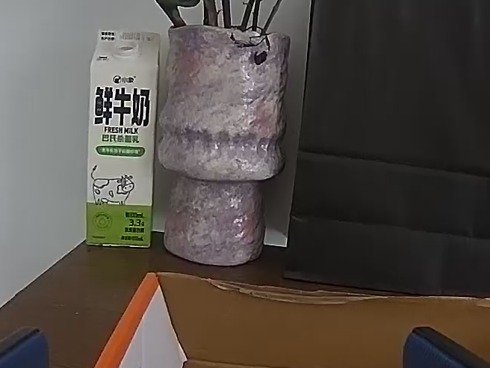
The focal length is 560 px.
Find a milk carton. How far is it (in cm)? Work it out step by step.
Location: (121, 138)
Opposite edges: (117, 244), (126, 31)
Apparent size = sqrt((126 - 117)^2 + (244 - 31)^2) = 213 px
Actual size ≈ 23.4 cm
Depth = focal length * actual size / apparent size = 560 * 23.4 / 213 = 61.5 cm
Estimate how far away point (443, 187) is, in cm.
52.3
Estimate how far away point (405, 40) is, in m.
0.510
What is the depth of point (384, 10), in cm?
50.9
